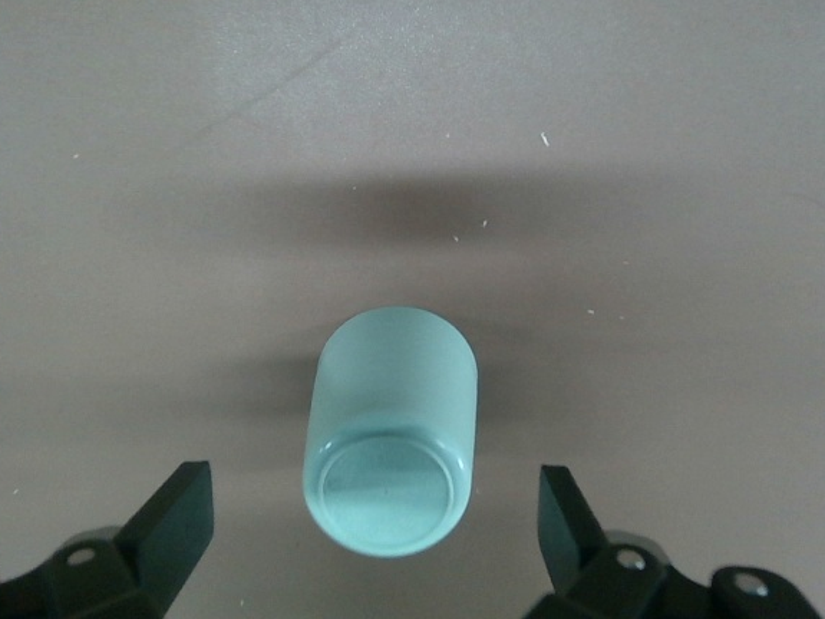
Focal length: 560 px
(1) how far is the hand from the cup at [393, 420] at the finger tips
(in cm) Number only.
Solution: 2
